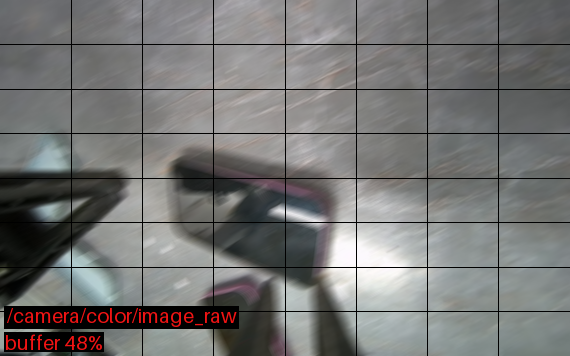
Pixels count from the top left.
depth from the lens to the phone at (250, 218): 17.2 cm
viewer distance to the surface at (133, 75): 20.9 cm
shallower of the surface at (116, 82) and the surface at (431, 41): the surface at (431, 41)
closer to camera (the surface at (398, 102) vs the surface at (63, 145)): the surface at (398, 102)
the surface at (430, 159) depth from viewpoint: 12.1 cm
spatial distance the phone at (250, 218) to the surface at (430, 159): 13.1 cm
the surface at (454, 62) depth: 10.7 cm
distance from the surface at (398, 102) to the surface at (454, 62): 3.2 cm
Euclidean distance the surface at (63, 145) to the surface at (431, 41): 41.7 cm
